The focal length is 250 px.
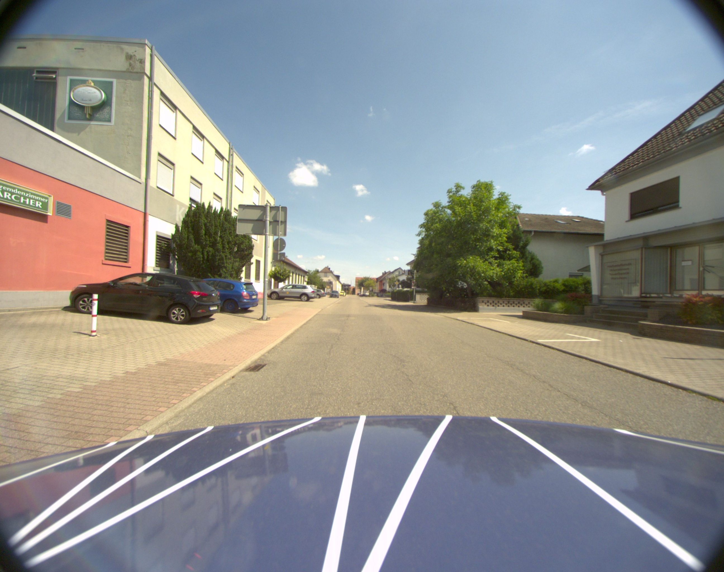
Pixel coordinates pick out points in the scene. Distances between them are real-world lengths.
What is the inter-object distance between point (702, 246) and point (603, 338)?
699cm

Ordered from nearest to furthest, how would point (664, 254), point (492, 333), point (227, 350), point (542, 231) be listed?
point (227, 350)
point (492, 333)
point (664, 254)
point (542, 231)

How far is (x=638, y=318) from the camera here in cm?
930

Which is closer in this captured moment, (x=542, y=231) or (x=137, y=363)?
(x=137, y=363)

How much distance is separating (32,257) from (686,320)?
1866cm

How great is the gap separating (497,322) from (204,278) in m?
14.6

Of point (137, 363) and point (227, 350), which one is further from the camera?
point (227, 350)

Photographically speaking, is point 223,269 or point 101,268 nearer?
point 101,268

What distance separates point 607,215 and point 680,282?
4845 millimetres

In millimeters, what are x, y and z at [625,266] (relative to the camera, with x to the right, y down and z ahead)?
(12626, -1083, 12239)

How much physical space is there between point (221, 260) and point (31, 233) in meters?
5.88

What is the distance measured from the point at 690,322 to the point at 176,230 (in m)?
18.9

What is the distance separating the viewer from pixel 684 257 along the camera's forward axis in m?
10.7

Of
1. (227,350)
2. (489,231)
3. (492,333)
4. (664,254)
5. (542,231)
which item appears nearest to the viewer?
(227,350)

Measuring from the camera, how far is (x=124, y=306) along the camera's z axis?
7.56 metres

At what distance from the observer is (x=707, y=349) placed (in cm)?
630

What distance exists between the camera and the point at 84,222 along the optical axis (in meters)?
8.72

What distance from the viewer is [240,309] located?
11.0 m

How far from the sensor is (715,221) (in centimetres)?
979

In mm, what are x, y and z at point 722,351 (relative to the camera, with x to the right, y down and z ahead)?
(8491, 1477, 6014)

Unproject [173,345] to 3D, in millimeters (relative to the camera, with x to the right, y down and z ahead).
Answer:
(-4705, 1398, 6294)

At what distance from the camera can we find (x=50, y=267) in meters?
7.75

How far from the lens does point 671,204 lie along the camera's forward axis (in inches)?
440
